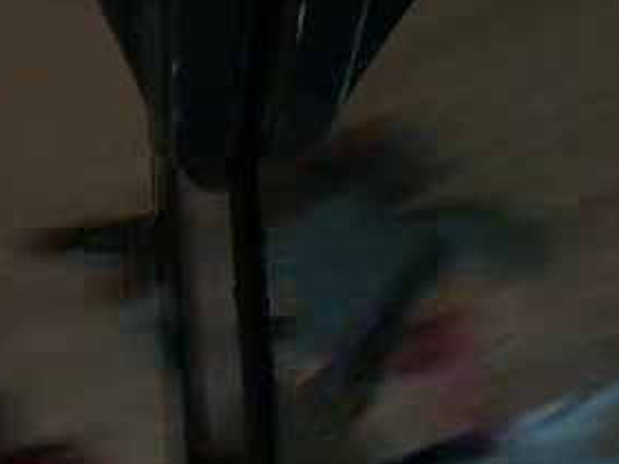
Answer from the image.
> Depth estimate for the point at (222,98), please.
76 millimeters
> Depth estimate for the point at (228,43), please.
71 millimeters
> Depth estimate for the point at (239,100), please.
77 millimeters
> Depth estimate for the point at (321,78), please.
77 millimeters
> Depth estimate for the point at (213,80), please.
74 millimeters
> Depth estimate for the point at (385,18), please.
74 millimeters
